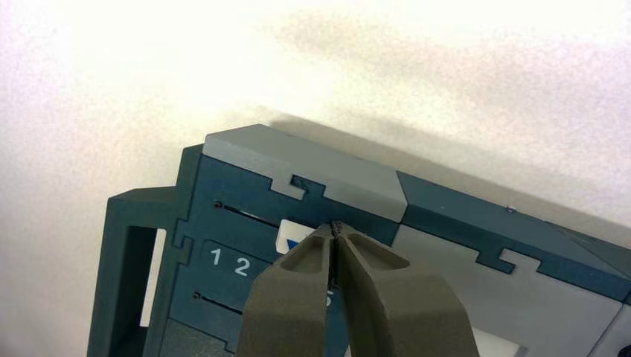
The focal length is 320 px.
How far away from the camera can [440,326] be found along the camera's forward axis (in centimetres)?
6.5

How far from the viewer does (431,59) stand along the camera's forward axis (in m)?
0.201

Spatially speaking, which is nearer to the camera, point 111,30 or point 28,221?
point 111,30

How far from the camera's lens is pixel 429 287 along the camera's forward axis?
0.074 metres

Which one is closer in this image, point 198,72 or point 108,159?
point 198,72

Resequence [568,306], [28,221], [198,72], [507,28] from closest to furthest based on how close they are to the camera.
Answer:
[568,306] → [507,28] → [198,72] → [28,221]

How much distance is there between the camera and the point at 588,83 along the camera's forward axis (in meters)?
0.189

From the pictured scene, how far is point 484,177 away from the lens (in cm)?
21.2

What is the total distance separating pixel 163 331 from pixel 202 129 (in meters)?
0.139

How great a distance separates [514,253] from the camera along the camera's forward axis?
0.136 meters

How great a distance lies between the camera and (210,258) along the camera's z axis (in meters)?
0.161

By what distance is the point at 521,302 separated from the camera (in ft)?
0.458

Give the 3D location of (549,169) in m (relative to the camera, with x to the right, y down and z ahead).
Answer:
(0.153, -0.006, 0.203)

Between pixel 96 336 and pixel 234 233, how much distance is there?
119mm

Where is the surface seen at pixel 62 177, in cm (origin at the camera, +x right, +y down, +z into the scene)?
(-21.8, -0.2, 27.2)

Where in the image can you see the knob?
[287,239]

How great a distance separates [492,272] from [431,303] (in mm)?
89

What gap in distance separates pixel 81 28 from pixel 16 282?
0.257 meters
